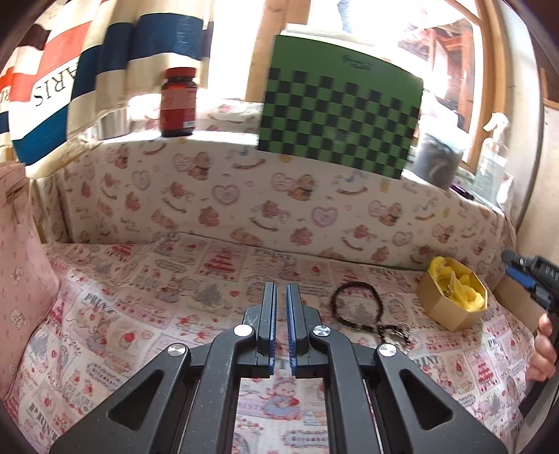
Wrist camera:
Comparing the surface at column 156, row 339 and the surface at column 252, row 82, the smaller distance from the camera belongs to the surface at column 156, row 339.
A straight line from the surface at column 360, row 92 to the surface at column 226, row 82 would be 27.4 cm long.
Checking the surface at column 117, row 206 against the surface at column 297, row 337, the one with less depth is the surface at column 297, row 337.
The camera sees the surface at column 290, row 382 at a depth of 14.3 cm.
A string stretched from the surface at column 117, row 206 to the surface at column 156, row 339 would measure 24.1 cm.
